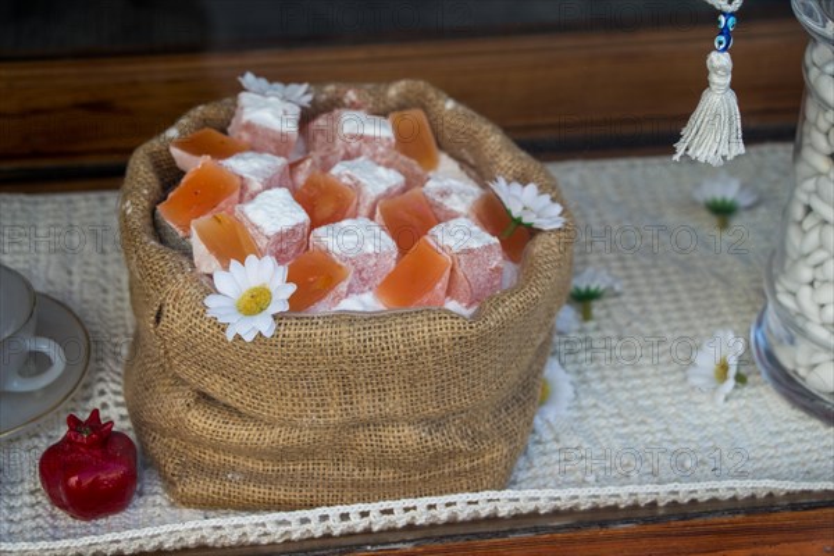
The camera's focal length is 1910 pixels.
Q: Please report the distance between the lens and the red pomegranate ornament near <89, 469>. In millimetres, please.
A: Roughly 968 millimetres
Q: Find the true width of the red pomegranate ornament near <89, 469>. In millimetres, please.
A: Roughly 49 millimetres
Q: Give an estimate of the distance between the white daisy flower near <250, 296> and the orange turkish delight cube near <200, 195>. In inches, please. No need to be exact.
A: Roughly 4 inches
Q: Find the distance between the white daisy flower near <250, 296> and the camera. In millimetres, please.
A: Roughly 927 millimetres
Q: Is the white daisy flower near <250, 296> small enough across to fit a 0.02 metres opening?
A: No
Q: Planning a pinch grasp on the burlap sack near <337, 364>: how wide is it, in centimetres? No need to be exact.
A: Roughly 22 centimetres
